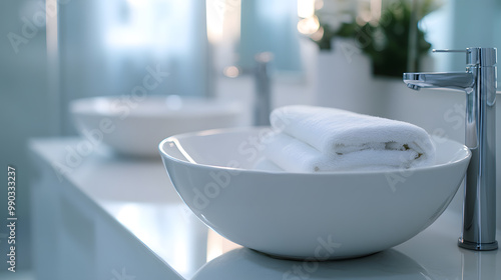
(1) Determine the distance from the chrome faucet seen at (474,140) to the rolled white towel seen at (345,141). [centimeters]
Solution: 20.0 cm.
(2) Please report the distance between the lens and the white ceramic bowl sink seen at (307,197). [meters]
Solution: 1.004 m.
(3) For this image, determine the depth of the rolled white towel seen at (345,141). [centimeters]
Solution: 106.0 cm.
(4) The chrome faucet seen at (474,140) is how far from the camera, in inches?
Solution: 44.9 in.
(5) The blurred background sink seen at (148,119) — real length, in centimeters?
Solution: 36.8 cm.
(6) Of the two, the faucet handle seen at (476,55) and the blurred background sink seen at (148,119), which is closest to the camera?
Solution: The faucet handle.
